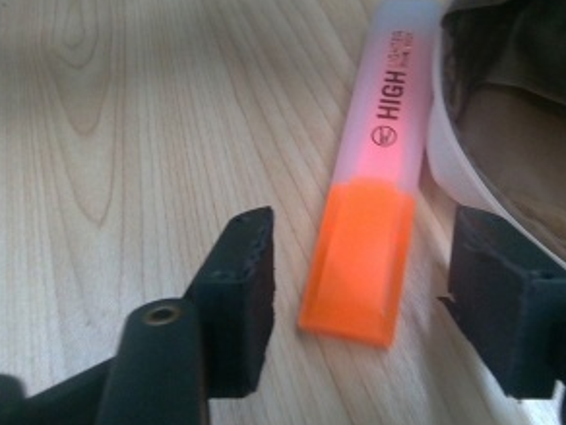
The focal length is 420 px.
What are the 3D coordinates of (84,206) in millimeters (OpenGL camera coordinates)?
(-65, 2, -147)

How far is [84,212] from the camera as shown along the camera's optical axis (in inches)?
5.73

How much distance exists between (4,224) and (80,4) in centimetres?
11.2

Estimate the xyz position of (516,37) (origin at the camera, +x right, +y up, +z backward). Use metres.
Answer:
(0.078, 0.058, -0.133)

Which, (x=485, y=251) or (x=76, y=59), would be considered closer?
(x=485, y=251)

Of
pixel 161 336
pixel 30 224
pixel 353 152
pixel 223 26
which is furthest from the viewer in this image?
pixel 223 26

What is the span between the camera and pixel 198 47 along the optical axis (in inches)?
6.85

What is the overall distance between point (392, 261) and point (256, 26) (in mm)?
118

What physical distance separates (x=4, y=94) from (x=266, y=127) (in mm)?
113

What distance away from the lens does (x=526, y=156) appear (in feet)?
0.382

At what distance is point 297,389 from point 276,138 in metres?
0.080

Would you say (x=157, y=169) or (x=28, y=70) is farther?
(x=28, y=70)

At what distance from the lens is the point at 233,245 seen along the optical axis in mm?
82

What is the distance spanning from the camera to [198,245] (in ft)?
0.431

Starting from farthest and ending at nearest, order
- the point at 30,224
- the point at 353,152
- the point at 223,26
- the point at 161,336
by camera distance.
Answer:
the point at 223,26 > the point at 30,224 > the point at 353,152 > the point at 161,336

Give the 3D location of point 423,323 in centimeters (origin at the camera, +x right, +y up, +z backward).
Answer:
(3.7, -2.9, -10.7)

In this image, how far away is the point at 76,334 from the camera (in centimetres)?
12.6

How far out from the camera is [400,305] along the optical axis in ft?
0.362

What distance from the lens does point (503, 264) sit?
0.069 metres

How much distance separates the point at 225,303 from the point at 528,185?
3.60 inches

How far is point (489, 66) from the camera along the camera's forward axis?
0.421ft

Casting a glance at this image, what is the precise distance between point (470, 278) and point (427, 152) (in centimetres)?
5.2

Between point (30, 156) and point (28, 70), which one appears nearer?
point (30, 156)
